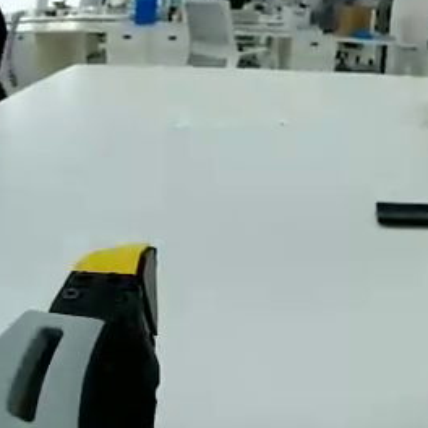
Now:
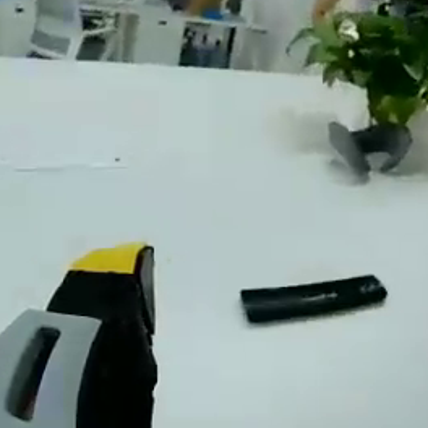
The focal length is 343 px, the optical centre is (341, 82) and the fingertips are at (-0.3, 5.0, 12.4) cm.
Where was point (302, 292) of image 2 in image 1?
[427, 209]
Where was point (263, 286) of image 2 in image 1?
[395, 201]
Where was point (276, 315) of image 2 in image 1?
[404, 222]
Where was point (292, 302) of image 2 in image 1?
[418, 215]
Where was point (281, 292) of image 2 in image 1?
[409, 207]
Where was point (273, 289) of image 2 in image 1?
[403, 204]
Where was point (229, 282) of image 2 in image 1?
[366, 199]
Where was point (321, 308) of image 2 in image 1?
out of view
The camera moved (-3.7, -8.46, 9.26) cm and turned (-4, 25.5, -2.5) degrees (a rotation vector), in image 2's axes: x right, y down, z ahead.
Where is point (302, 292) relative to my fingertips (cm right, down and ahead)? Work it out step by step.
Match in image 1: (427, 209)
Lens distortion: too large to triangulate
Estimated depth ≈ 28.5 cm
Right of the camera ≈ -3.8 cm
Down from the camera ≈ 20.2 cm
From the fingertips = (right, down, depth) - fingertips = (-3.8, 20.2, 28.5) - (-0.3, 5.0, 12.4) = (-3.5, 15.2, 16.1) cm
If I closed now, would that point be between the fingertips? no
